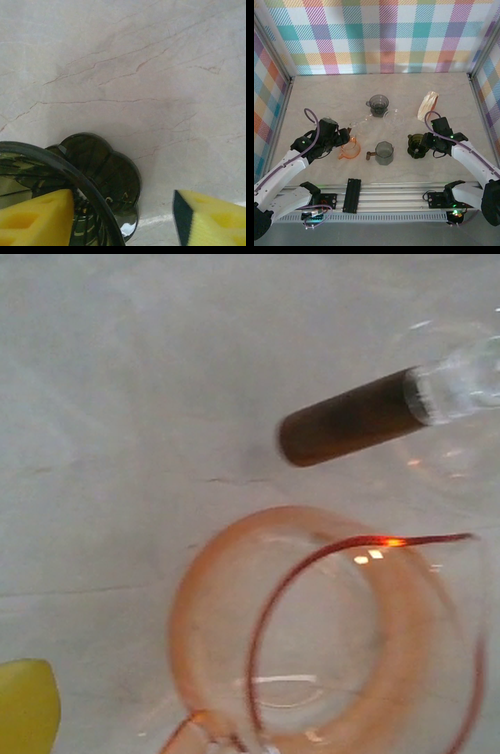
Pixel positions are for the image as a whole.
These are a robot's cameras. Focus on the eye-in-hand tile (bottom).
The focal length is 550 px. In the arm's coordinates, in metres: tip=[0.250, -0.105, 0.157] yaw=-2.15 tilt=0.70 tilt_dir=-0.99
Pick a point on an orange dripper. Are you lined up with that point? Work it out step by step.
Orange dripper: pixel (329, 661)
Going straight down, the gripper lands at: (180, 626)
Gap right in the image ≈ 0.064 m
Gap up in the image ≈ -0.016 m
Image right, in the arm's axes = (cos(yaw), sin(yaw)) = (cos(-2.15), sin(-2.15)) = (-0.547, -0.837)
Image up, in the arm's axes = (-sin(yaw), cos(yaw)) = (0.837, -0.547)
Move = gap right * image right + gap up * image up = 0.064 * (-0.547, -0.837) + (-0.016) * (0.837, -0.547) = (-0.048, -0.045) m
Goal = tip + move = (0.250, -0.105) + (-0.048, -0.045) = (0.202, -0.150) m
Distance to move = sqrt((-0.048)^2 + (-0.045)^2) = 0.066 m
Lined up (within 0.02 m)? 0.066 >= 0.02, so no
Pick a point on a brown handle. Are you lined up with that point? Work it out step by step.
Brown handle: pixel (353, 418)
Going straight down, the gripper lands at: (180, 626)
Gap right in the image ≈ 0.047 m
Gap up in the image ≈ 0.073 m
Image right, in the arm's axes = (cos(yaw), sin(yaw)) = (cos(-2.15), sin(-2.15)) = (-0.547, -0.837)
Image up, in the arm's axes = (-sin(yaw), cos(yaw)) = (0.837, -0.547)
Move = gap right * image right + gap up * image up = 0.047 * (-0.547, -0.837) + 0.073 * (0.837, -0.547) = (0.035, -0.079) m
Goal = tip + move = (0.250, -0.105) + (0.035, -0.079) = (0.285, -0.184) m
Distance to move = sqrt(0.035^2 + (-0.079)^2) = 0.086 m
Lined up (within 0.02 m)? 0.086 >= 0.02, so no
